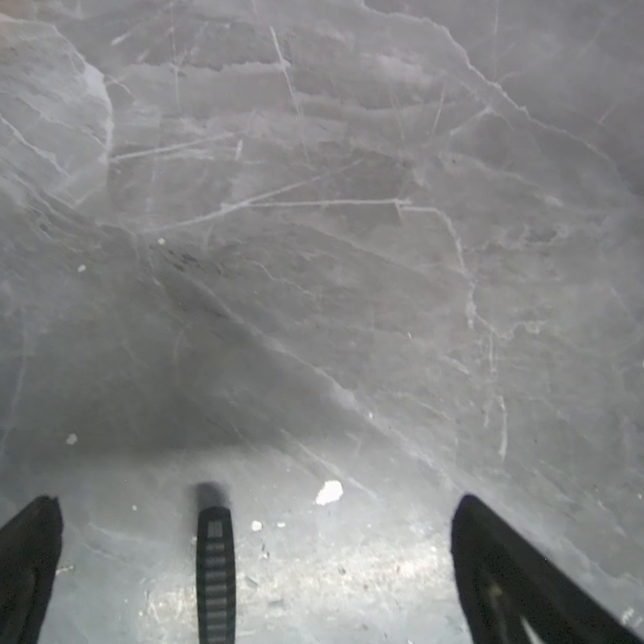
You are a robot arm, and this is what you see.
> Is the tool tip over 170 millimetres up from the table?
nope
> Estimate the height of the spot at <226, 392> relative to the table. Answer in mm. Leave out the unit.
0
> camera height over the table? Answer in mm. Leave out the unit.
190
